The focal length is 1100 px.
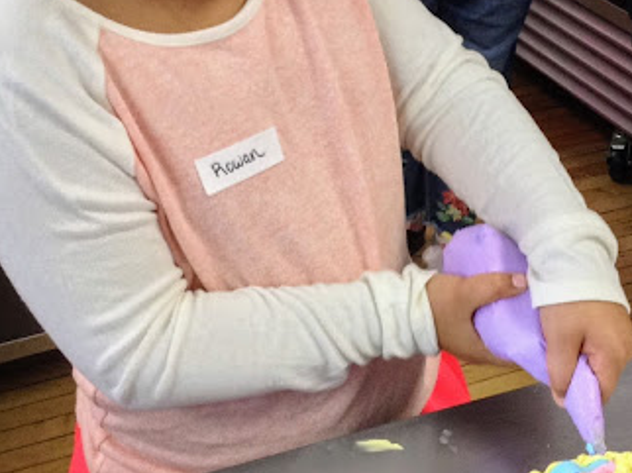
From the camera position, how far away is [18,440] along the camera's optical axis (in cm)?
207

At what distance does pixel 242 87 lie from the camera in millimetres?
886

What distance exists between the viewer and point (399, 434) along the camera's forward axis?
0.87 m

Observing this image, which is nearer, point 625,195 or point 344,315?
point 344,315

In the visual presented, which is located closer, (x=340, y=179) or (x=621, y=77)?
(x=340, y=179)

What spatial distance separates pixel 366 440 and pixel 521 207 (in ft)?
0.78

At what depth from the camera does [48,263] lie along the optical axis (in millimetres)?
812

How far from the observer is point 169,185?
0.87 metres

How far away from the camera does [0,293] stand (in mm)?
2169

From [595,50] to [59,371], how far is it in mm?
1510

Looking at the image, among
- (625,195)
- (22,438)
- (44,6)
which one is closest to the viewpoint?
(44,6)

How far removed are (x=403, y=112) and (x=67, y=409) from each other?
1324 millimetres

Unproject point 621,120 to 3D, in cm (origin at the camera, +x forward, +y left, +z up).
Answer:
(273, -77, 29)

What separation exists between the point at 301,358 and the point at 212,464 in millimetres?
177

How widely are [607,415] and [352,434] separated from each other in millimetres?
209

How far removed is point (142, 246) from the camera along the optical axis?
2.75 feet

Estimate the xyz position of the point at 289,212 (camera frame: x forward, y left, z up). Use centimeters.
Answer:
(92, 2, 2)

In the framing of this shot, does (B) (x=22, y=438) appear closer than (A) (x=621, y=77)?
Yes

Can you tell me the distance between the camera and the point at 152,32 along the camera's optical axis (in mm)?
850

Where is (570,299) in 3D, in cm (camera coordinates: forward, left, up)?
(82, -19, -5)

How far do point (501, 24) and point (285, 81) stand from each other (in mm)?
1156

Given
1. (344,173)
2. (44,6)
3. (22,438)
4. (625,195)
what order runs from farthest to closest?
(625,195)
(22,438)
(344,173)
(44,6)

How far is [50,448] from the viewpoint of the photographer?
205cm
